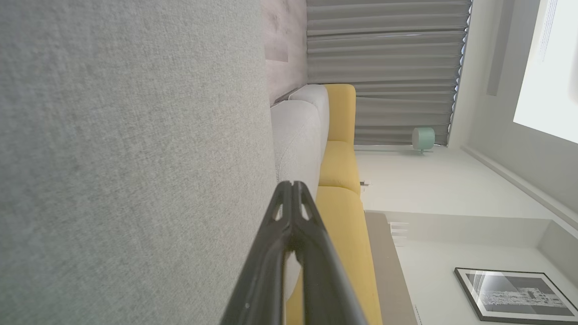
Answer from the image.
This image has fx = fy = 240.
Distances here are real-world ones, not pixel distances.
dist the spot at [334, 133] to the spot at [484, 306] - 1.96 m
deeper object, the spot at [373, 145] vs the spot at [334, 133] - the spot at [373, 145]
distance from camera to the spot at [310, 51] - 3.35 m
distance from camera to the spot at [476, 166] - 2.74 m
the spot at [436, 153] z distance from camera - 3.21 m
